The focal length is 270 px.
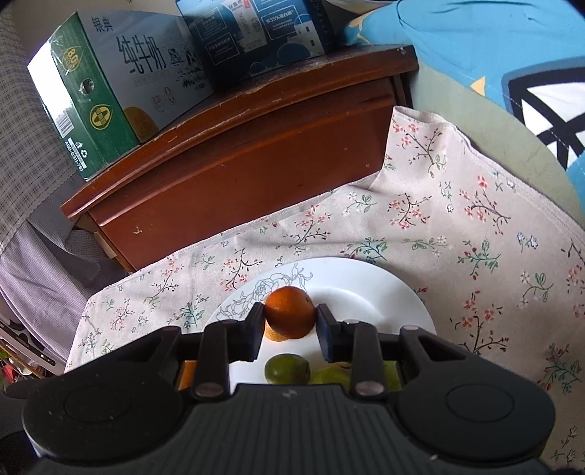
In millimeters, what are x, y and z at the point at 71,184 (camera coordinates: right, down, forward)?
(-519, -147, 484)

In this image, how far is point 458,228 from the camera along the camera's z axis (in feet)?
0.736

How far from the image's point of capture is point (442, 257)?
211 mm

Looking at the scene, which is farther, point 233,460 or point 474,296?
point 474,296

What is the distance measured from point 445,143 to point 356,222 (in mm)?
128

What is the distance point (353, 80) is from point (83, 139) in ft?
1.005

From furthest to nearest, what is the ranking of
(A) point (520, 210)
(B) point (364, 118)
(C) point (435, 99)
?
(B) point (364, 118), (C) point (435, 99), (A) point (520, 210)

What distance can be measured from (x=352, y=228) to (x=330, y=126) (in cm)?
11.3

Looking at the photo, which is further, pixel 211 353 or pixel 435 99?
pixel 435 99

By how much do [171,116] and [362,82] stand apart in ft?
0.810

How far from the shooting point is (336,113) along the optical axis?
264mm

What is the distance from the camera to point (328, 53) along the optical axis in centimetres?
35.4

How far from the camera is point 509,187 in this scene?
0.138 meters

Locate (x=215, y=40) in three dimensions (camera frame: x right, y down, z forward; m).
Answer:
(-0.135, -0.379, 0.384)

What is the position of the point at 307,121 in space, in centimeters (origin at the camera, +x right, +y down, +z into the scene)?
(1.9, -13.2, 26.7)

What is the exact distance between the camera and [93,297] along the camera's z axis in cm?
37.3

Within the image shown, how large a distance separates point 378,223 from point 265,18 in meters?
0.380

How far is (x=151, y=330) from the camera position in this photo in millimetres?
285

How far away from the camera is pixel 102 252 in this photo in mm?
496

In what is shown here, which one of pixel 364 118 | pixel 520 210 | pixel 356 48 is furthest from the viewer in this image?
pixel 356 48

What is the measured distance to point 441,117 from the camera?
215 millimetres

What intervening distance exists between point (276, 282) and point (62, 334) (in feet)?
1.981

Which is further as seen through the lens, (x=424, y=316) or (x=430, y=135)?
(x=430, y=135)
